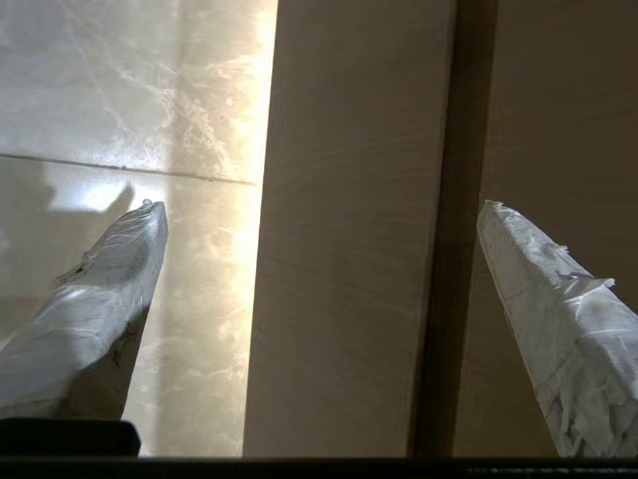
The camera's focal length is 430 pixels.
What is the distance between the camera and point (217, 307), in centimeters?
69.2 centimeters
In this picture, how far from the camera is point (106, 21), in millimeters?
589 millimeters
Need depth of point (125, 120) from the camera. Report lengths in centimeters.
60.9 centimeters
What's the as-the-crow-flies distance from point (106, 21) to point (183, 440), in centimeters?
64.9 centimeters
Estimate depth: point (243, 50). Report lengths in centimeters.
69.1 centimeters
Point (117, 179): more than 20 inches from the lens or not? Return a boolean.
True
